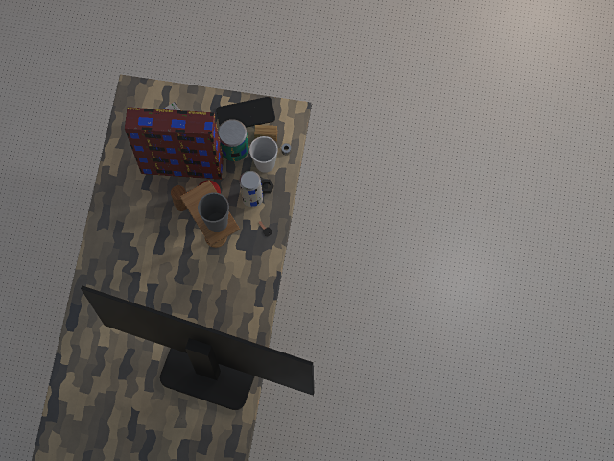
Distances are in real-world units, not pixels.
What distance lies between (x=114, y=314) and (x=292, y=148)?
697mm

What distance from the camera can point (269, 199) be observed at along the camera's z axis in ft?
10.958

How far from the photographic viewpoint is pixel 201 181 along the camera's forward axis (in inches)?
130.41

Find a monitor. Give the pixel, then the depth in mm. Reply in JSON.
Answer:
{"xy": [208, 351], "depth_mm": 2931}

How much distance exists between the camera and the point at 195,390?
3.177 m

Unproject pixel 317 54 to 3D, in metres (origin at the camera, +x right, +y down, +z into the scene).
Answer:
(0.032, -0.559, 4.146)

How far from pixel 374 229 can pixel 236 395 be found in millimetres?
963

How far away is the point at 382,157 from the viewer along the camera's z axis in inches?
158.80

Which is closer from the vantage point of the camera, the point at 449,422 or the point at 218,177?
the point at 218,177

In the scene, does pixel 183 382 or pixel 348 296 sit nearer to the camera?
pixel 183 382

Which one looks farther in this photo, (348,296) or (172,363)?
(348,296)

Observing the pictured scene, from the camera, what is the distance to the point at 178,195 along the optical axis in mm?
3253

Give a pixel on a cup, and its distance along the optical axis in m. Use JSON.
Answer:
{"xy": [264, 153], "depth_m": 3.365}

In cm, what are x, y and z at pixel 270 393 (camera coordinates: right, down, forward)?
(-10.8, 47.4, 380.6)

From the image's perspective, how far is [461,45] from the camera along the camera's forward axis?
414.9 cm

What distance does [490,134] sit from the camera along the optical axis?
4.052 meters

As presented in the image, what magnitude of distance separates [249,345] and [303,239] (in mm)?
1179

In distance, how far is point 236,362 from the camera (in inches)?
119.28

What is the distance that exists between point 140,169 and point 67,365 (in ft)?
1.735
